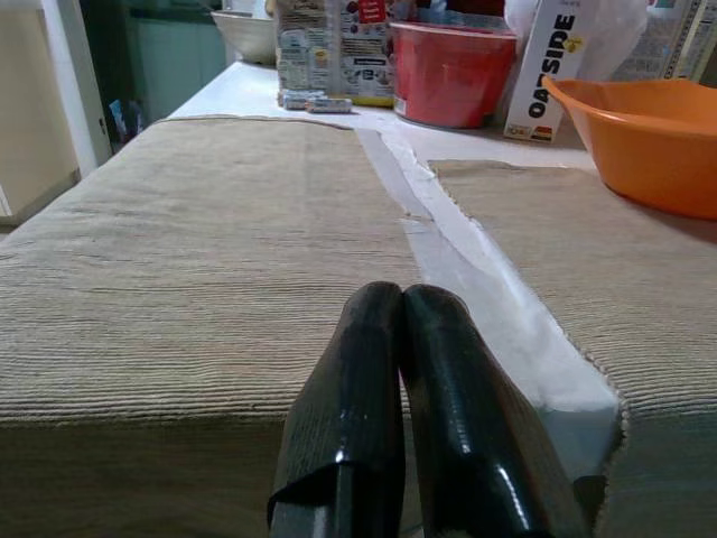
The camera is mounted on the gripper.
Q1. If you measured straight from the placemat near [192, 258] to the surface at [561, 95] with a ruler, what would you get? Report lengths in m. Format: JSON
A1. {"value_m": 0.242}

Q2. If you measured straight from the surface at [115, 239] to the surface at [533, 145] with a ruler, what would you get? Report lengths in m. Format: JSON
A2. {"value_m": 0.347}

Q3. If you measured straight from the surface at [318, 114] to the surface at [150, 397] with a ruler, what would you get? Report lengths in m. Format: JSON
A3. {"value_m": 0.371}

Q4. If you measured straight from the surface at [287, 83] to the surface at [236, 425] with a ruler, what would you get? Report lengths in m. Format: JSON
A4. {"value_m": 0.454}

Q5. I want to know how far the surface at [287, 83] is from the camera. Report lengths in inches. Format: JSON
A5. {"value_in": 19.7}

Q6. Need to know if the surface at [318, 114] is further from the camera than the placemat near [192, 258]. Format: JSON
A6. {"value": true}

